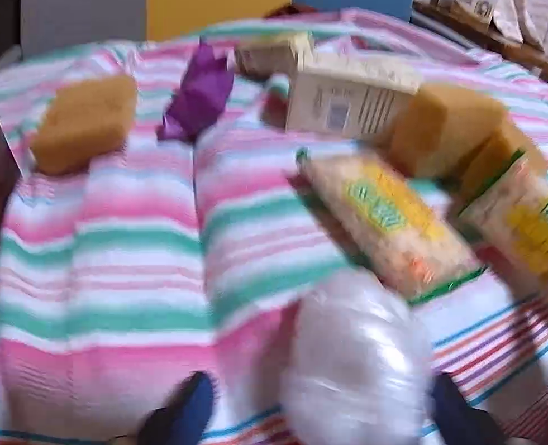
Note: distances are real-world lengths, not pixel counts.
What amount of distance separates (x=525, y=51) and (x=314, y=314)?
4.088 ft

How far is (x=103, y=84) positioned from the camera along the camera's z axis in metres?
0.198

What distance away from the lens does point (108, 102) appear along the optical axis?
0.187 metres

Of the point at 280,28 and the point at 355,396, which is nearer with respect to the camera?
the point at 355,396

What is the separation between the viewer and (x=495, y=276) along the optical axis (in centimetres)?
15.7

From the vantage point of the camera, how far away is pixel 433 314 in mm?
138

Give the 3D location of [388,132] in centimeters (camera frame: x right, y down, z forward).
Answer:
(7.8, -6.6, 22.9)

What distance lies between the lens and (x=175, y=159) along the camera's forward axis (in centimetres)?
21.7

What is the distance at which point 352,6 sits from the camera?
820 mm

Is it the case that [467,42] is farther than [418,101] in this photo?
Yes

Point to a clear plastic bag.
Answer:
[357,373]

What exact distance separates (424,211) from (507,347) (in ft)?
0.258

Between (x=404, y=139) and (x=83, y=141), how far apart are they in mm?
199

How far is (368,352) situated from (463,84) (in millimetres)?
437

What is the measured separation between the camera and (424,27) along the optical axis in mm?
834

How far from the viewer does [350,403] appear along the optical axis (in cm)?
8.9

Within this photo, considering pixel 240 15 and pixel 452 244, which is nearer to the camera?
pixel 452 244

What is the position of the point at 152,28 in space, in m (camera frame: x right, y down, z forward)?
(-0.326, -0.514, 0.753)
